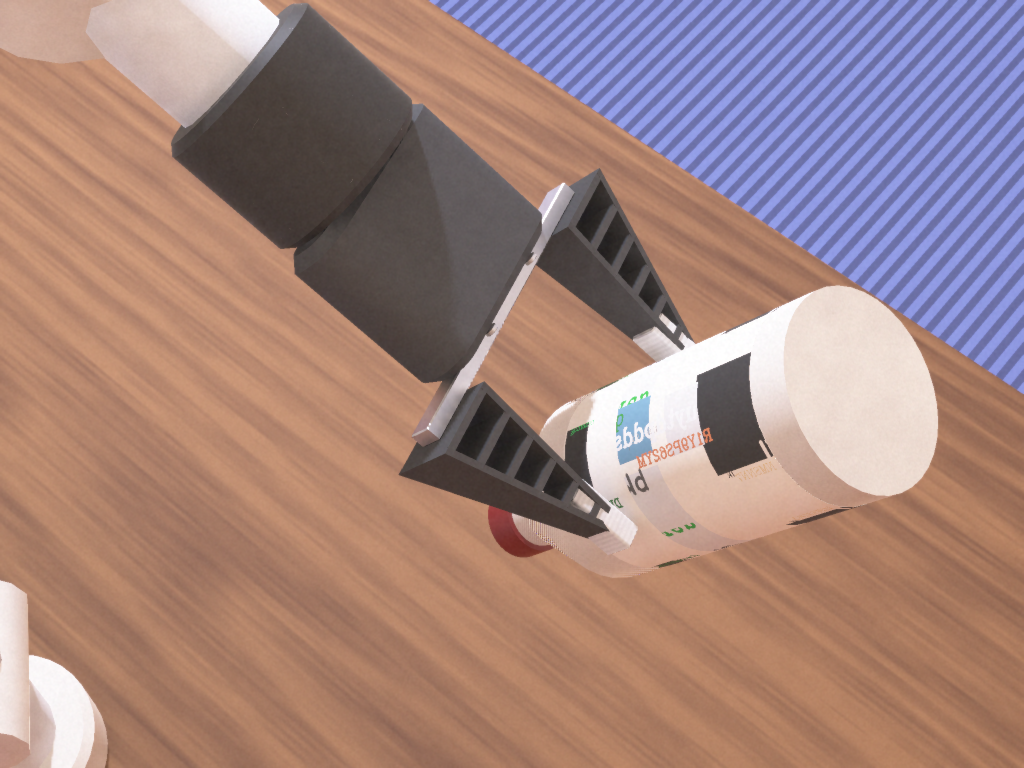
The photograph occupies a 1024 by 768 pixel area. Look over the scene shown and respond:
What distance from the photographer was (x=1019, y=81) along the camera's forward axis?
2017 mm

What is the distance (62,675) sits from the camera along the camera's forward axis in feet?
2.549

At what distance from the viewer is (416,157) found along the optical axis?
0.567 meters

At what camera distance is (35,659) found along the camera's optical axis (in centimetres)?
78.2

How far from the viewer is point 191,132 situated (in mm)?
532

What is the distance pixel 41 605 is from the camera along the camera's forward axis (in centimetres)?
83.0

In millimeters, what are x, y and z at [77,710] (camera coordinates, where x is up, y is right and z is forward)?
(-145, -193, 768)

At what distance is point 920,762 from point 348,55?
43.9 cm

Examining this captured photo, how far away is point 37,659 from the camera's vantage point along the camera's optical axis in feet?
2.567

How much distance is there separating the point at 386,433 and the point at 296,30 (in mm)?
368

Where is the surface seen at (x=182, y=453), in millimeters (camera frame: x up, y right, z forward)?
(-35, -166, 869)

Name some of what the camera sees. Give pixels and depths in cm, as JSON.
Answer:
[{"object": "bottle", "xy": [745, 434], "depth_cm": 53.9}]

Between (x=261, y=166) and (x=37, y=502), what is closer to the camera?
(x=261, y=166)

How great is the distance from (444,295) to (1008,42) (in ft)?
5.417

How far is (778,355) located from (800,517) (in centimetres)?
6.0

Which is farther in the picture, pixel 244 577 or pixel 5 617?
pixel 244 577

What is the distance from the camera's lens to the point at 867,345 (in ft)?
1.812

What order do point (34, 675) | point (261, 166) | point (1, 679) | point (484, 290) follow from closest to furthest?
point (261, 166), point (484, 290), point (1, 679), point (34, 675)
